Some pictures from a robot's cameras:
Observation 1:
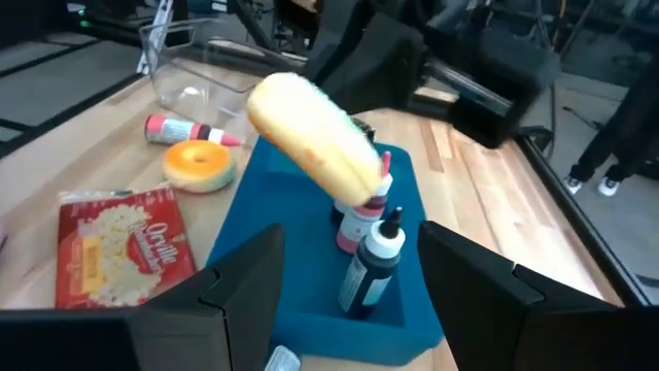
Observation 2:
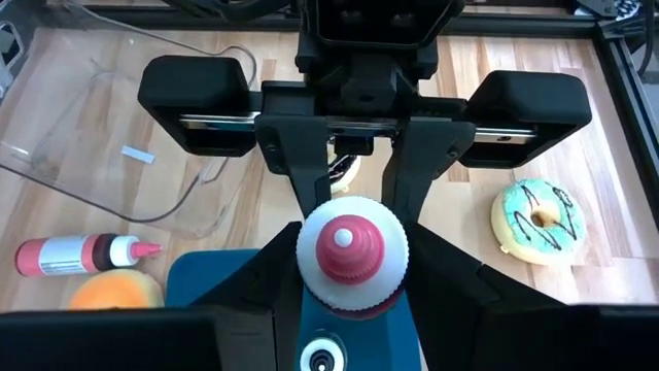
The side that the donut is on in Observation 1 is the left.
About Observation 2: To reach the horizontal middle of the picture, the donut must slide left.
